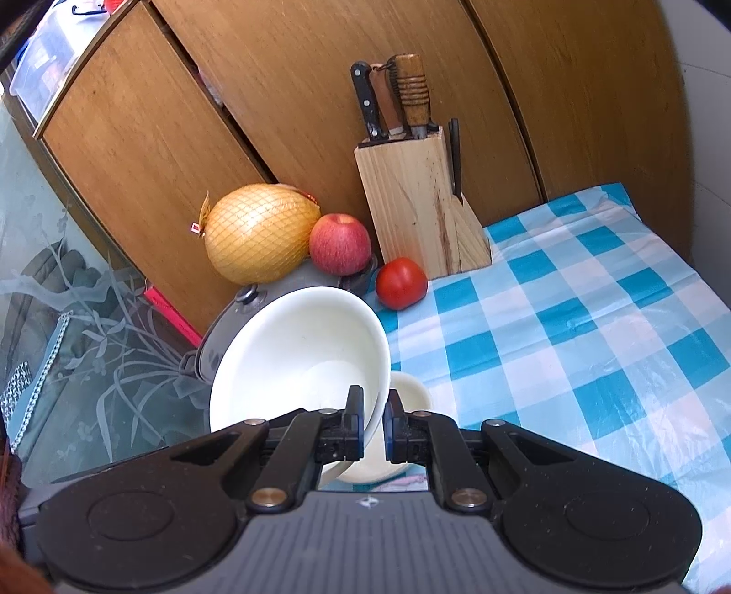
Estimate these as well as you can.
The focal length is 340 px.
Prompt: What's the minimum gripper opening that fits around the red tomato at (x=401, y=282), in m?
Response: ~0.069m

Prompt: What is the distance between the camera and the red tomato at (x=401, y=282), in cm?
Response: ~44.4cm

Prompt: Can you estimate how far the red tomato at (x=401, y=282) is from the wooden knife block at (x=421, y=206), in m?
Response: ~0.103m

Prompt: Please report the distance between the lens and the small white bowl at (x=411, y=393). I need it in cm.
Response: ~32.7cm

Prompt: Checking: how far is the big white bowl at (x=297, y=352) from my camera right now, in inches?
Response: ~7.4in

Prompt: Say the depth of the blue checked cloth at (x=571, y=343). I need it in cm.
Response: ~30.0cm

